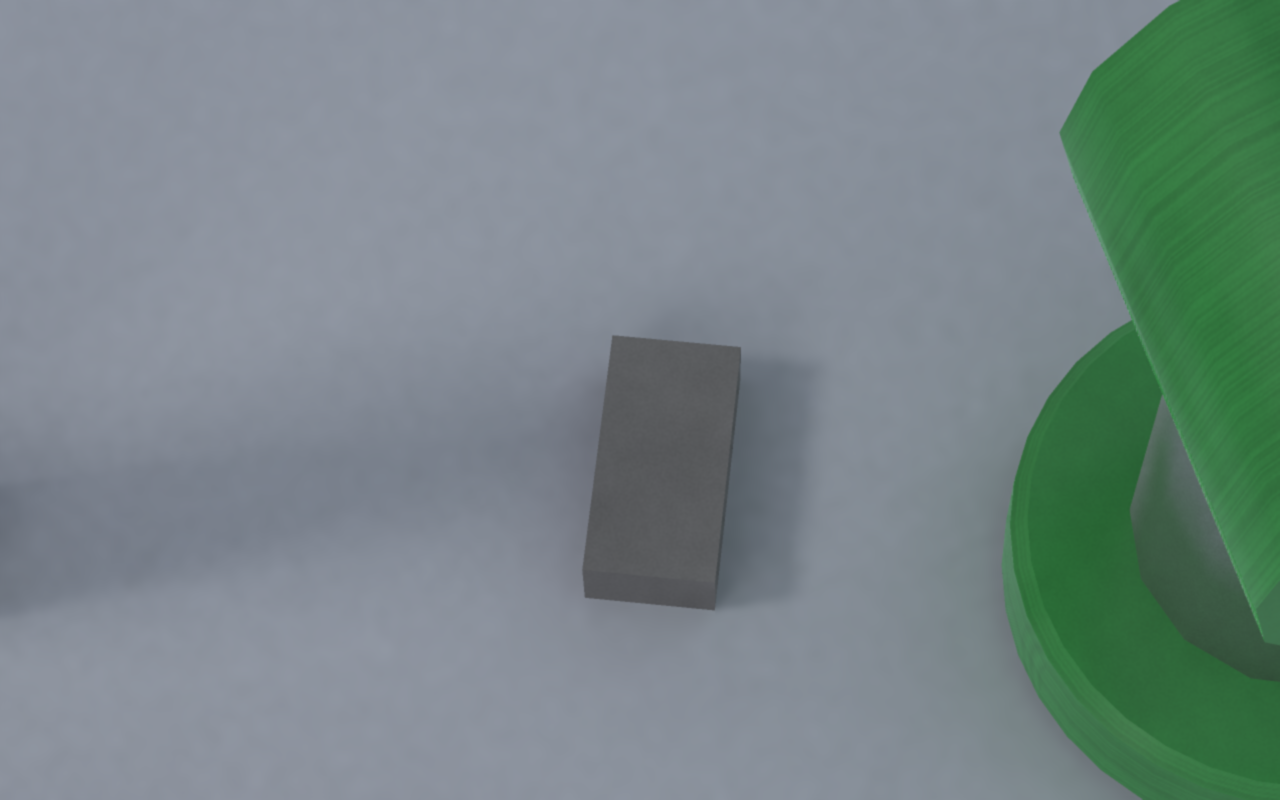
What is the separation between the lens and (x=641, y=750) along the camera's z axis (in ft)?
2.824

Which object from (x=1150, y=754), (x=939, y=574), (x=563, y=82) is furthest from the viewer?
(x=563, y=82)

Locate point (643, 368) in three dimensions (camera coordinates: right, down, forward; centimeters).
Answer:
(0.1, -0.8, 88.4)

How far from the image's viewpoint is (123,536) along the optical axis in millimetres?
888

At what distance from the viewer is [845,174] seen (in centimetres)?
92.9

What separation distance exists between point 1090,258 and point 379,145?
0.644ft

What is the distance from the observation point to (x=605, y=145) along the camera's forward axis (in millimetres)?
934

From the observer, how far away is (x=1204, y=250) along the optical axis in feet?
2.289

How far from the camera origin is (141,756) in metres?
0.863

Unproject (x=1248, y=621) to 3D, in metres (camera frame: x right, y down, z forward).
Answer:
(0.143, 0.052, 0.802)

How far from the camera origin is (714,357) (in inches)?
34.85

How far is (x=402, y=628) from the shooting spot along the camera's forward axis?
2.873 ft

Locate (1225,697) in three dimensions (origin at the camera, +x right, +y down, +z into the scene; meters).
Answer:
(0.142, 0.072, 0.827)

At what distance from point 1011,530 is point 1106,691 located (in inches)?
1.92

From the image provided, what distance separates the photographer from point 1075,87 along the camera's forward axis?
3.081ft

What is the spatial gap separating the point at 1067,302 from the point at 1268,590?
0.231 metres

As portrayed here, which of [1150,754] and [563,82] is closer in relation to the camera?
[1150,754]

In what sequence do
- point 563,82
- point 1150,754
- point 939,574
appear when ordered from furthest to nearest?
point 563,82
point 939,574
point 1150,754

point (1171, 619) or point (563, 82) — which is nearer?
point (1171, 619)

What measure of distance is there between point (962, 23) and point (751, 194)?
80mm

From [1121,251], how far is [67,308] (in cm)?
32.0

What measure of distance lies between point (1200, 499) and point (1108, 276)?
0.498 feet
